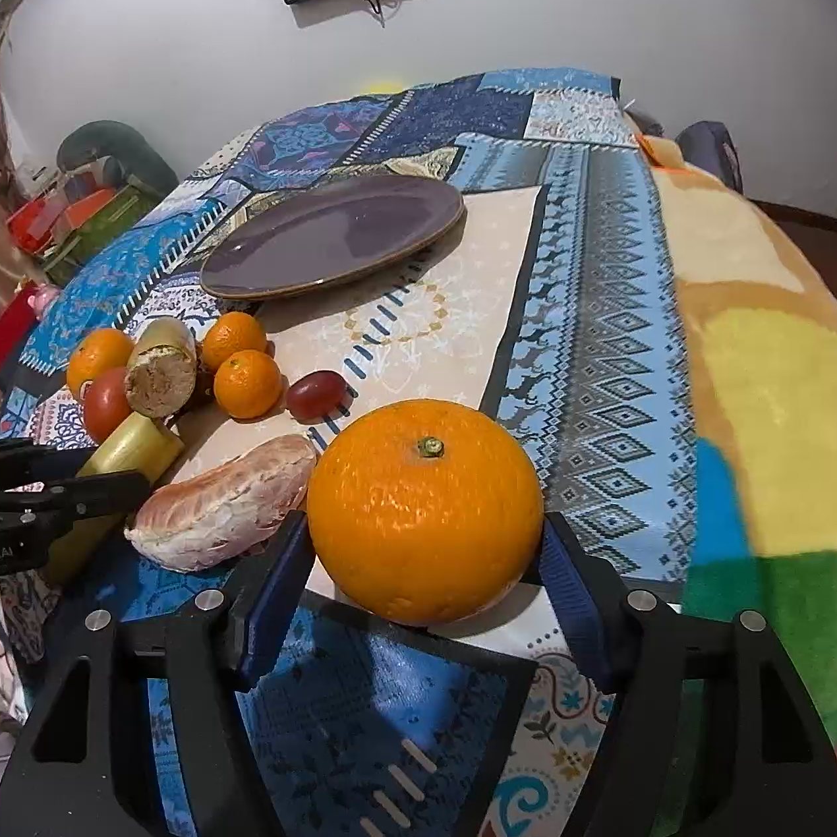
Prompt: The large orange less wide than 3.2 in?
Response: Yes.

